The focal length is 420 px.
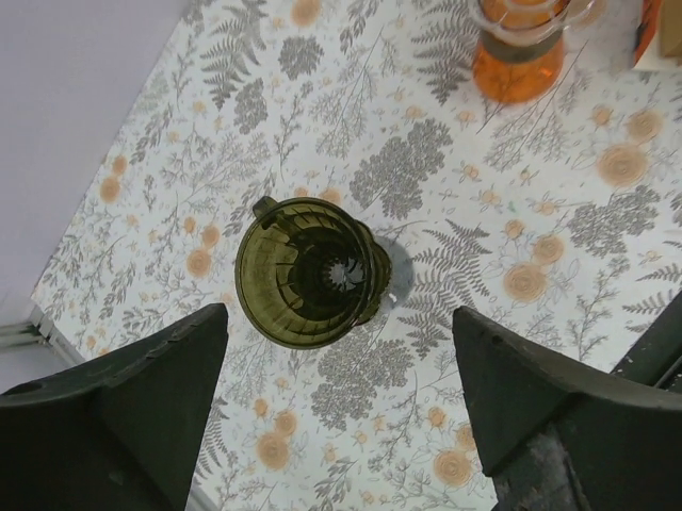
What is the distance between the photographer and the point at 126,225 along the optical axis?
2.020 ft

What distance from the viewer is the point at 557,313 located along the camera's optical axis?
0.420m

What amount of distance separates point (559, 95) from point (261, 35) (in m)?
0.376

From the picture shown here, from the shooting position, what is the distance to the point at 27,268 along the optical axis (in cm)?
64.5

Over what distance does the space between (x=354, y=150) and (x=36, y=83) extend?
396 millimetres

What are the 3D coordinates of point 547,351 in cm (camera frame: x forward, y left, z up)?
(9.7, -4.8, -2.2)

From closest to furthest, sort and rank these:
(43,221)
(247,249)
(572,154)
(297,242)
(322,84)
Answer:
(247,249), (297,242), (572,154), (322,84), (43,221)

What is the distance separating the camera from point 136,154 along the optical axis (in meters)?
0.613

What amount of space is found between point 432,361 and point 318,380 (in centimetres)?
14.1

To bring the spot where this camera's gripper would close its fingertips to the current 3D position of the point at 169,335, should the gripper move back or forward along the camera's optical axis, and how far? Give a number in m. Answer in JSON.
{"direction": "back", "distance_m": 0.042}

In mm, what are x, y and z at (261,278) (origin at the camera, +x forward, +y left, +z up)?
(318, 62, -14)

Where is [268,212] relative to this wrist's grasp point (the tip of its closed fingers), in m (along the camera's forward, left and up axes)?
(0.151, 0.052, 0.053)

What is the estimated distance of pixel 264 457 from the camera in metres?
0.526

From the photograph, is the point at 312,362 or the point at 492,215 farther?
the point at 312,362

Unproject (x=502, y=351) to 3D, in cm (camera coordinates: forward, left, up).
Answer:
(10.1, -3.9, -2.2)

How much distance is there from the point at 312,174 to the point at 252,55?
0.190m

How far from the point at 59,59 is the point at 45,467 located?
0.607 meters

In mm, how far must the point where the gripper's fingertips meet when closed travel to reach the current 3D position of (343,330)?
134

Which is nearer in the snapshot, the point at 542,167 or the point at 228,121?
the point at 542,167

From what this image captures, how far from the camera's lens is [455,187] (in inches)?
18.03

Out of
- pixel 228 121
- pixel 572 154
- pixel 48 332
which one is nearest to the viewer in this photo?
pixel 572 154

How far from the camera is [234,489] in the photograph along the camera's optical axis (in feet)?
1.768

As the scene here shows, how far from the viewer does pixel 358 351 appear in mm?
489

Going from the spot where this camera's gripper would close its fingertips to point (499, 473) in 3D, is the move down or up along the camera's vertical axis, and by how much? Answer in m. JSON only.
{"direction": "down", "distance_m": 0.035}

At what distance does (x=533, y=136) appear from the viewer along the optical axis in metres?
0.433

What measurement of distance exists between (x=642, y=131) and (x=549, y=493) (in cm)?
44.2

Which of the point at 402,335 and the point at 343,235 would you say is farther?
the point at 402,335
